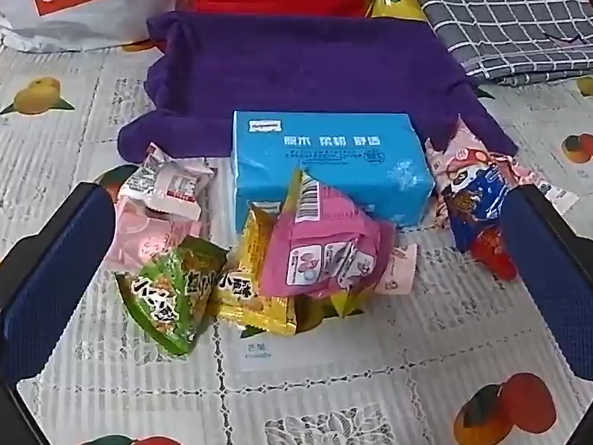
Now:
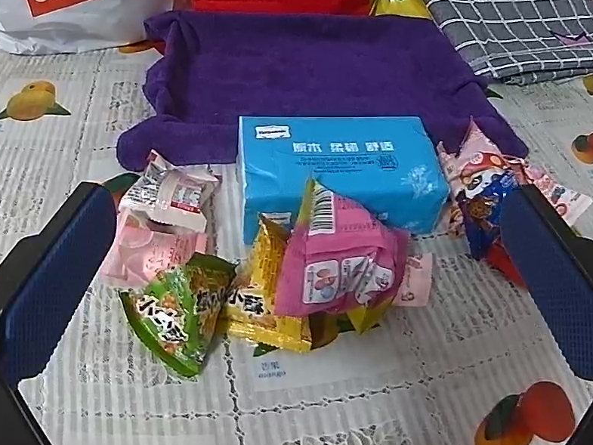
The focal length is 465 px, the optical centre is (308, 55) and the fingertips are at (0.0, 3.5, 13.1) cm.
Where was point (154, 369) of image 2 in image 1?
[146, 348]
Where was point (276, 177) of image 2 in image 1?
[267, 169]
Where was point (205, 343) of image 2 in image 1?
[195, 323]
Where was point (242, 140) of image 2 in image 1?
[236, 133]
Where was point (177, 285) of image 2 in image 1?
[170, 267]
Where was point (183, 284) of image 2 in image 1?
[175, 265]
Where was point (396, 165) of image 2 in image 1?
[383, 159]
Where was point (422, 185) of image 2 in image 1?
[407, 178]
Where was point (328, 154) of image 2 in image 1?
[318, 147]
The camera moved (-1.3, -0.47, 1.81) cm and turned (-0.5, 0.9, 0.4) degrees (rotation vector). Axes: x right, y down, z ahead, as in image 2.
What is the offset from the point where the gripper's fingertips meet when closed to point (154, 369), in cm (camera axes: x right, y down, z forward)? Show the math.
In image 1: (146, 348)
Lens distortion: too large to triangulate
Depth by eye ≈ 23.0 cm
Right of the camera ≈ -9.6 cm
Down from the camera ≈ 19.6 cm
From the fingertips = (right, down, depth) - fingertips = (-9.6, 19.6, 23.0) - (0.0, 3.5, 13.1) = (-9.6, 16.1, 9.9) cm
Between the fingers? no
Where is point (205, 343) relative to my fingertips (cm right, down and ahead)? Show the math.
In image 1: (195, 323)
Lens distortion: too large to triangulate
Depth by eye ≈ 24.2 cm
Right of the camera ≈ -6.3 cm
Down from the camera ≈ 17.7 cm
From the fingertips = (right, down, depth) - fingertips = (-6.3, 17.7, 24.2) - (0.0, 3.5, 13.1) = (-6.3, 14.2, 11.1) cm
Between the fingers? no
